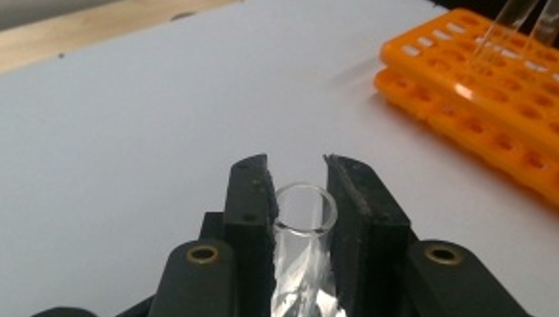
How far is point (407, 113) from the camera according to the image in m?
0.342

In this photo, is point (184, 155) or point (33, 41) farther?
point (33, 41)

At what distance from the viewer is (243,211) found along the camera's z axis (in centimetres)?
8.0

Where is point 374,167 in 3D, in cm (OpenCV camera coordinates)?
(6.6, 0.6, 29.2)

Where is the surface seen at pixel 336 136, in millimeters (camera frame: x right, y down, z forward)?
(42, -16, 311)

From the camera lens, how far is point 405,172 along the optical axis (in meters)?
0.293

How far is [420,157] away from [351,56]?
0.449 ft

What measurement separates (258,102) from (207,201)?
0.359ft

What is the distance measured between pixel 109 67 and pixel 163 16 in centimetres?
14.0

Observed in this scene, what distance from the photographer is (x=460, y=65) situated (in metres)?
0.311

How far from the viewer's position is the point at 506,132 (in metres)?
0.277

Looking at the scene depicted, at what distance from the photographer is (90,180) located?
24.8cm

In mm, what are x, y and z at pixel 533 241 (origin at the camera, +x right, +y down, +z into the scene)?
(158, 52, 264)

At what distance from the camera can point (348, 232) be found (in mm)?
85

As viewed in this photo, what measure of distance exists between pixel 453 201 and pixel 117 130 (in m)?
0.232

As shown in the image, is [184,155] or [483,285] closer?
[483,285]

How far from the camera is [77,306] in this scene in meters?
0.190

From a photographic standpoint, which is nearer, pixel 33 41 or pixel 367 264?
pixel 367 264

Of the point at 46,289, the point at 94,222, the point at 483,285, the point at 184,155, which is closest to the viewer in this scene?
the point at 483,285

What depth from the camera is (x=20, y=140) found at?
0.865 feet

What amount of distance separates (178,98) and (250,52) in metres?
0.095

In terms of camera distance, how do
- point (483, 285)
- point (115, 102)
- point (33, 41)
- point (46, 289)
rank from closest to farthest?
point (483, 285)
point (46, 289)
point (115, 102)
point (33, 41)

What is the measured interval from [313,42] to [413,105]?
132 millimetres
